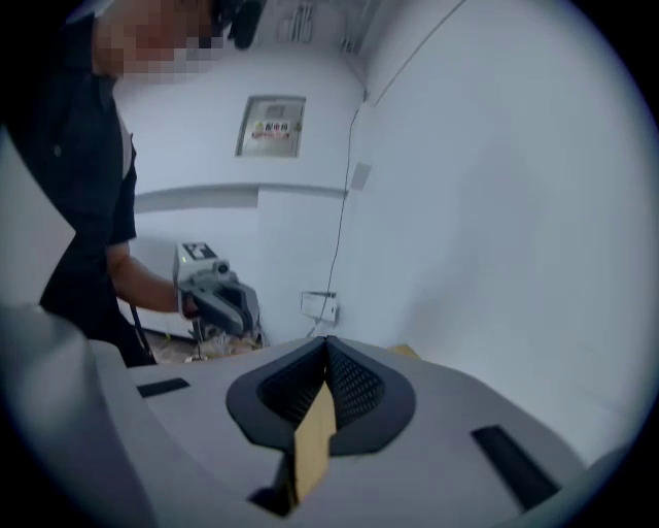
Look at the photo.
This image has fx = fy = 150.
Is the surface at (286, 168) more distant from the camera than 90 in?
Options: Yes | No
No
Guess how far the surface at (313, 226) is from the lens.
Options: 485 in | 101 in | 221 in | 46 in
46 in
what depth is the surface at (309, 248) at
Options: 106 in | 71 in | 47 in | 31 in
47 in
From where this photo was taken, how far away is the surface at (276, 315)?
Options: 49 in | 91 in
49 in
